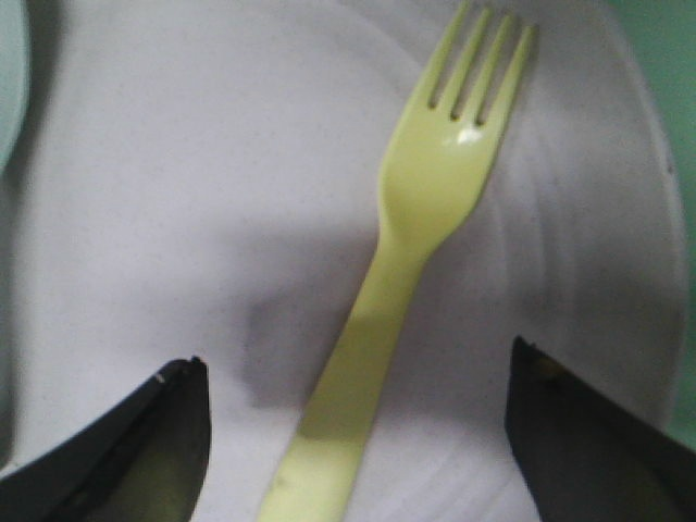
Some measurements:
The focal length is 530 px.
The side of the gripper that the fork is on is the right.
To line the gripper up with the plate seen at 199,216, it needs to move forty-two millimetres left.
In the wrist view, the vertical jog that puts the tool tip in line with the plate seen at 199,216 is twenty-eight millimetres up.
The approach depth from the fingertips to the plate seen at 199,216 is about forty millimetres.
